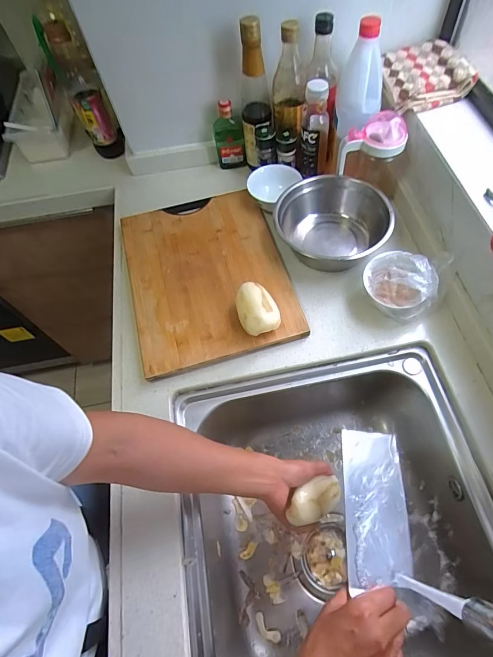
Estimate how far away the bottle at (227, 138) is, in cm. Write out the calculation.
Edge pixels: (222, 100), (234, 168)
True size: about 15.0 cm
Apparent size = sqrt((234 - 222)^2 + (168 - 100)^2) = 69 px
Focal length: about 350 px
Depth = focal length * true size / apparent size = 350 * 15.0 / 69 = 76.1 cm
